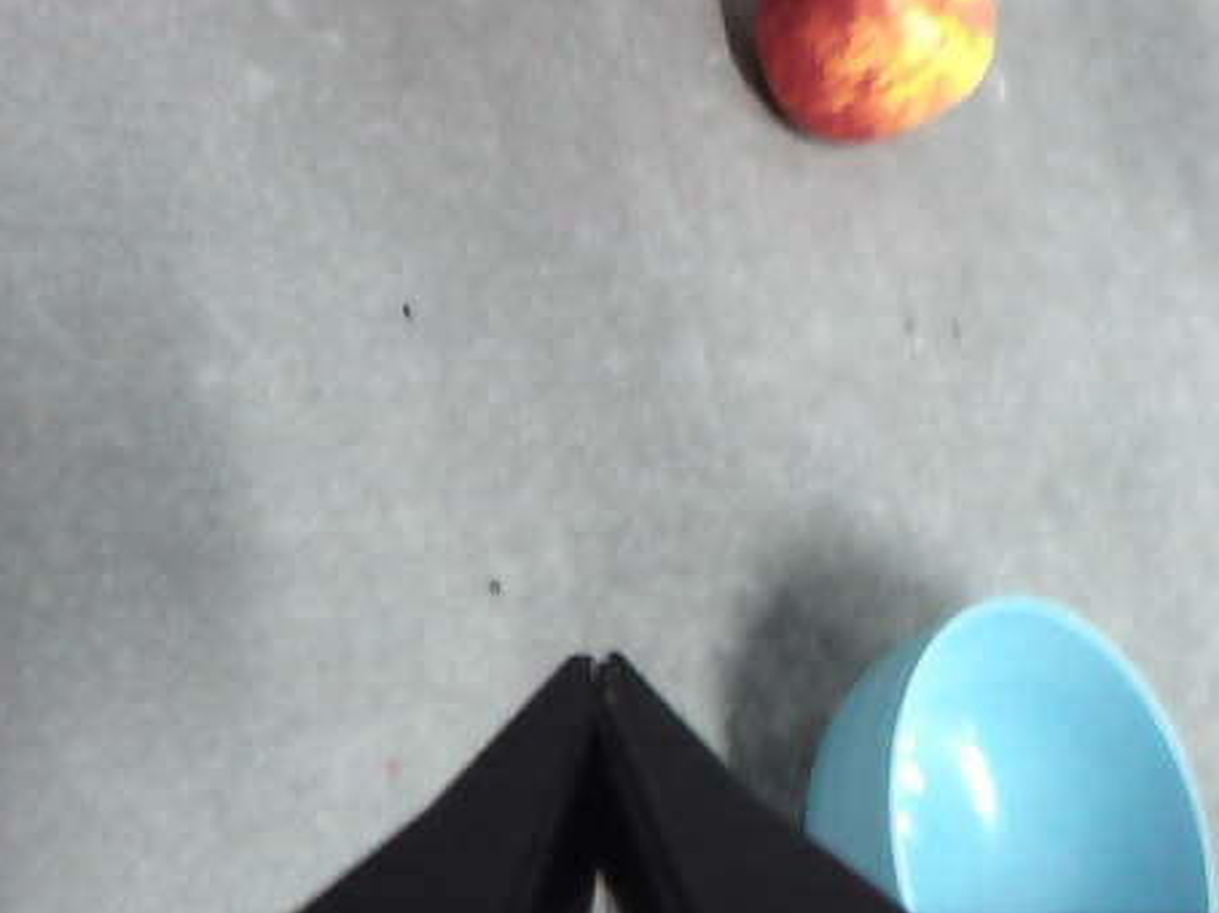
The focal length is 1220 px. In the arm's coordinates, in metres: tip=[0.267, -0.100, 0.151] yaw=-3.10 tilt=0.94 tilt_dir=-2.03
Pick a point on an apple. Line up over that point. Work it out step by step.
Apple: pixel (876, 22)
Spot straight below the gripper: (214, 837)
Error right in the picture ≈ 0.152 m
Error up in the picture ≈ 0.235 m
Picture right, in the arm's axes = (cos(yaw), sin(yaw)) = (cos(-3.10), sin(-3.10)) = (-0.999, -0.042)
Picture up, in the arm's axes = (-sin(yaw), cos(yaw)) = (0.042, -0.999)
Move = error right × picture right + error up × picture up = 0.152 × (-0.999, -0.042) + 0.235 × (0.042, -0.999) = (-0.142, -0.241) m
Target = tip + move = (0.267, -0.100) + (-0.142, -0.241) = (0.125, -0.341) m
Distance to move = √((-0.142)² + (-0.241)²) = 0.280 m
Lined up to begin with (within 0.02 m)? 0.280 ≥ 0.02, so no
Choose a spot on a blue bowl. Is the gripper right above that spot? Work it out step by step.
Blue bowl: pixel (1000, 774)
Spot straight below the gripper: (214, 837)
Error right in the picture ≈ 0.226 m
Error up in the picture ≈ 0.030 m
Picture right, in the arm's axes = (cos(yaw), sin(yaw)) = (cos(-3.10), sin(-3.10)) = (-0.999, -0.042)
Picture up, in the arm's axes = (-sin(yaw), cos(yaw)) = (0.042, -0.999)
Move = error right × picture right + error up × picture up = 0.226 × (-0.999, -0.042) + 0.030 × (0.042, -0.999) = (-0.225, -0.039) m
Target = tip + move = (0.267, -0.100) + (-0.225, -0.039) = (0.042, -0.139) m
Distance to move = √((-0.225)² + (-0.039)²) = 0.228 m
Lined up (within 0.02 m)? 0.228 ≥ 0.02, so no
